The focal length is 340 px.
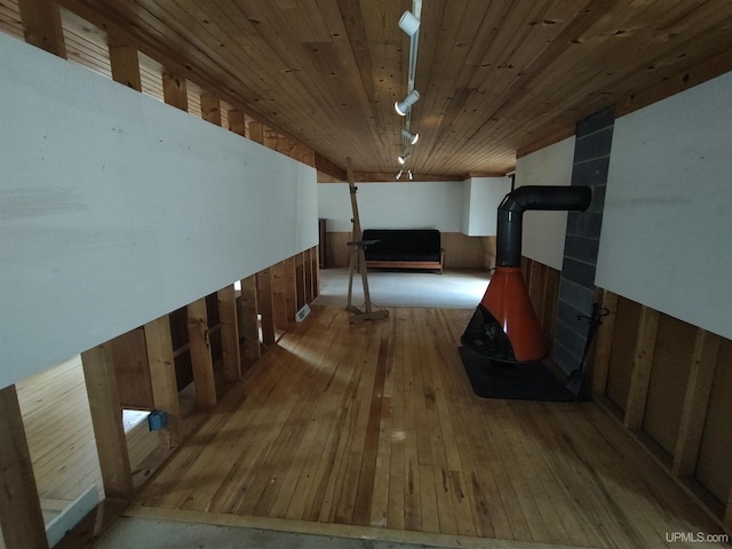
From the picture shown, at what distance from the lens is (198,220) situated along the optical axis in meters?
1.96

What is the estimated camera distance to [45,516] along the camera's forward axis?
1.66 meters

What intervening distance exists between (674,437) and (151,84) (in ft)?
12.9

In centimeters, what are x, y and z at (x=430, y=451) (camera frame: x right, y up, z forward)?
(38, -105, 205)

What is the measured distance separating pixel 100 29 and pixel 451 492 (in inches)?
104

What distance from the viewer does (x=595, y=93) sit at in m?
2.16

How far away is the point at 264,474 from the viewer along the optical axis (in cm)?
188

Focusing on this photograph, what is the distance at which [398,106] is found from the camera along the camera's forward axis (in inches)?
75.0

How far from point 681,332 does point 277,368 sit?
2.90 meters

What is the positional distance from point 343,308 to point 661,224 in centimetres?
373

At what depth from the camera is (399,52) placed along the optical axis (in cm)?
166

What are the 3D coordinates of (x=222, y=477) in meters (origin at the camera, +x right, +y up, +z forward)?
(-0.77, -1.09, 1.86)

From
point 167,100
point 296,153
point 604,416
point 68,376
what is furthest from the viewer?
point 296,153

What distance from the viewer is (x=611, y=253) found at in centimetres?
234

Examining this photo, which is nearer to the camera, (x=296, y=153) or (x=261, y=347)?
(x=261, y=347)

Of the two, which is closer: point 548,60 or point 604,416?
point 548,60

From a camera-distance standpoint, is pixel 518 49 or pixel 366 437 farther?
pixel 366 437

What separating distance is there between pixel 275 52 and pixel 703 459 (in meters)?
3.02

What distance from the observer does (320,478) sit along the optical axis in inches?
72.6

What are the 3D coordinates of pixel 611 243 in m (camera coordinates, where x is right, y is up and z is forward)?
(1.67, 0.21, 2.35)

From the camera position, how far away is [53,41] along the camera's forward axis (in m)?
1.24

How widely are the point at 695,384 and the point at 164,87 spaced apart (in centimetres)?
321

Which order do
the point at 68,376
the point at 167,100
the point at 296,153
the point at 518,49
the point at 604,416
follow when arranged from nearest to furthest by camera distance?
the point at 518,49 < the point at 167,100 < the point at 604,416 < the point at 68,376 < the point at 296,153
